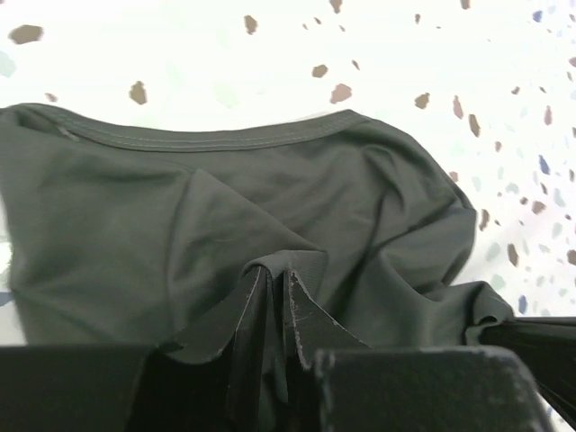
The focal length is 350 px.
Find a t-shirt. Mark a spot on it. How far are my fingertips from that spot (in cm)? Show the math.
Where the fingertips would meet: pixel (274, 277), depth ~ 14.8 cm
T-shirt: pixel (139, 224), depth ~ 17.3 cm
Ahead = object depth - fingertip depth = 17.3 - 14.8 = 2.5 cm
Right of the fingertips ~ -6.9 cm
Down from the fingertips ~ -2.2 cm
Distance = sqrt(ahead**2 + right**2 + down**2) = sqrt(2.5**2 + (-6.9)**2 + (-2.2)**2) = 7.7 cm
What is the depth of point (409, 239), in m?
0.213
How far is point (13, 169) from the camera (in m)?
0.135
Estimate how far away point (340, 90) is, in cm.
23.8
